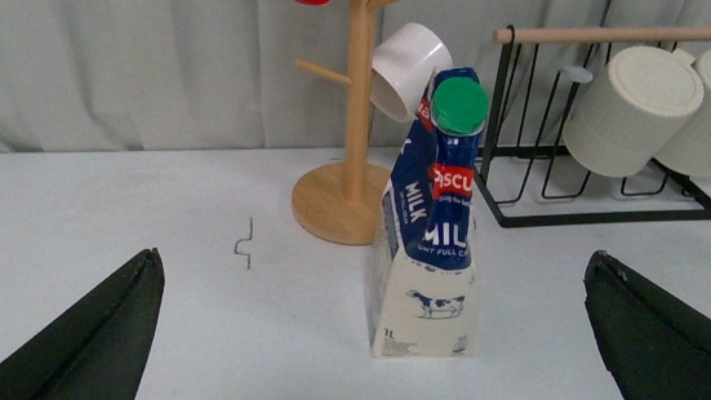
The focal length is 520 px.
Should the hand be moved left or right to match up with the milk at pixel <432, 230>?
Right, judging by the image.

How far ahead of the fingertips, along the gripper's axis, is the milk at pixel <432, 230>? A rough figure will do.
15 cm in the pointing direction.

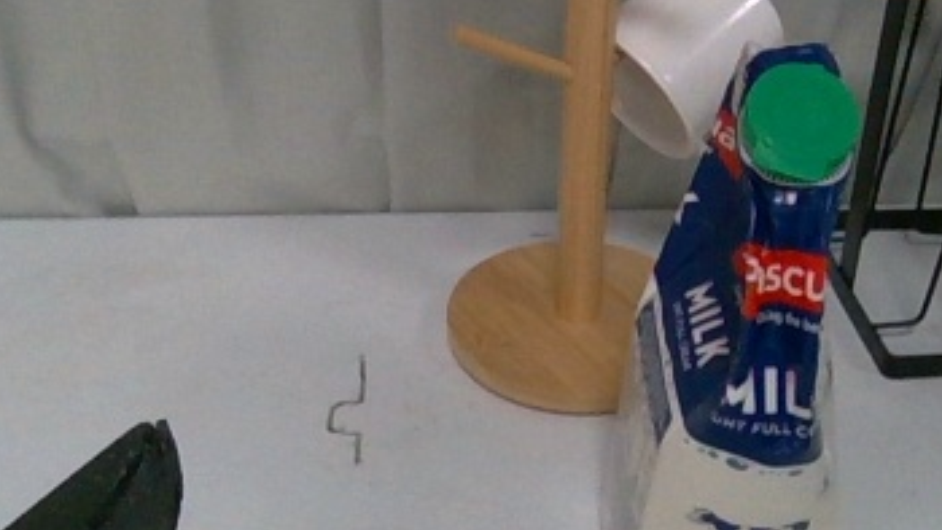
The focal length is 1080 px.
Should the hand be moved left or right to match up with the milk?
Right, judging by the image.

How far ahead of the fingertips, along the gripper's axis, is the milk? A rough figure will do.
15 cm in the pointing direction.

